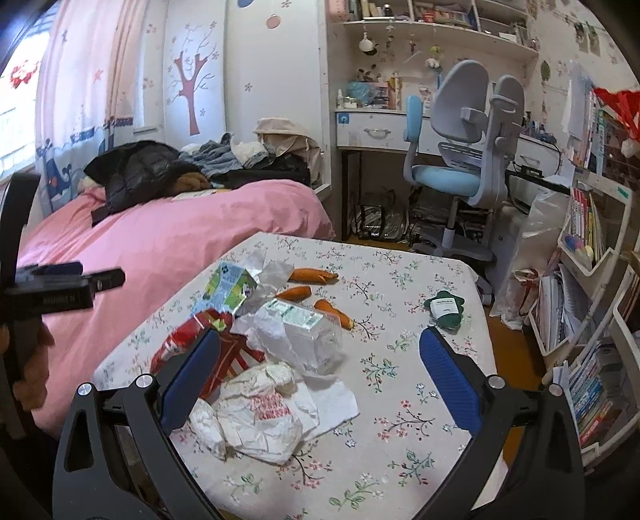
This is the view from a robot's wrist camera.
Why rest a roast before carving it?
Resting helps the meat keep its juices when it is cut.
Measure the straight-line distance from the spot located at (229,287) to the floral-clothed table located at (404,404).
approximately 24.5 centimeters
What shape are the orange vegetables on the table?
long and tapered
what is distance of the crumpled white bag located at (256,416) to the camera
approximately 18.7 centimeters
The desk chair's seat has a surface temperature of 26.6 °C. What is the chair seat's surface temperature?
26.6 °C
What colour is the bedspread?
The bedspread is pink.
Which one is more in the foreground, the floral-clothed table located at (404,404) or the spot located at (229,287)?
the floral-clothed table
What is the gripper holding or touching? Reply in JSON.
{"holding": null, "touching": null}
